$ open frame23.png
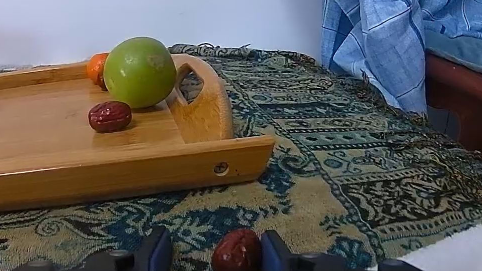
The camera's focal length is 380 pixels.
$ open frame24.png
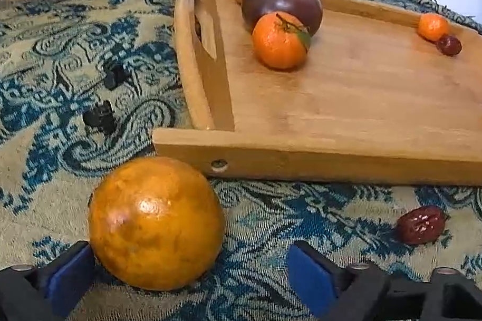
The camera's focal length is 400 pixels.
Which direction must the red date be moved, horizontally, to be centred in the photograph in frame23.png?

Right.

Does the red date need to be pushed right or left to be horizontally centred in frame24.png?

Left.

